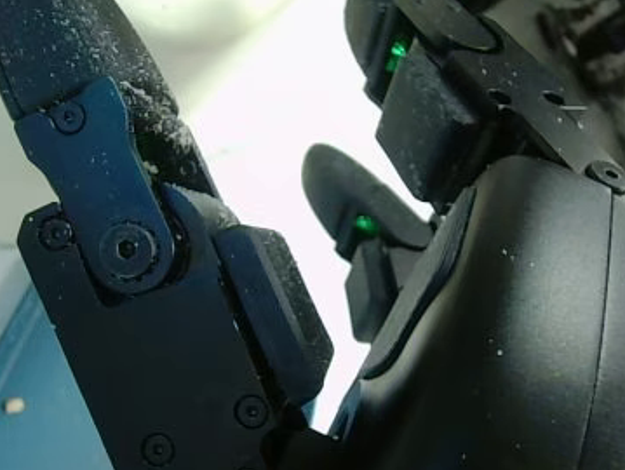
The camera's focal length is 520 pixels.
1. Less than 200 mm from the camera: is that where the surface at 244,416 is?
Yes.
2. Depth ordering question: the surface at 476,300 in front of the surface at 315,129 relative to the camera?
Yes.
3. How far from the camera would you say the surface at 533,331 is in millimetres? No need to be exact.
The estimated depth of the surface at 533,331 from the camera is 60 mm.
4. How far is the surface at 291,453 away from the surface at 443,157 in millimetres? No need to be exact.
Between the surface at 291,453 and the surface at 443,157, the distance is 57 mm.
5. Compute the depth of the surface at 291,453 in camera coordinates. Answer in millimetres. No need to be exact.
Relative to the camera, the surface at 291,453 sits at a depth of 68 mm.
6. How far away does the surface at 443,157 sit from the point where this was shot in millimetres? No need to be exact.
The camera is separated from the surface at 443,157 by 94 mm.
7. Can you tell how far the surface at 415,143 is from the camera in millimetres? No need to be exact.
The photo places the surface at 415,143 at a depth of 100 mm.
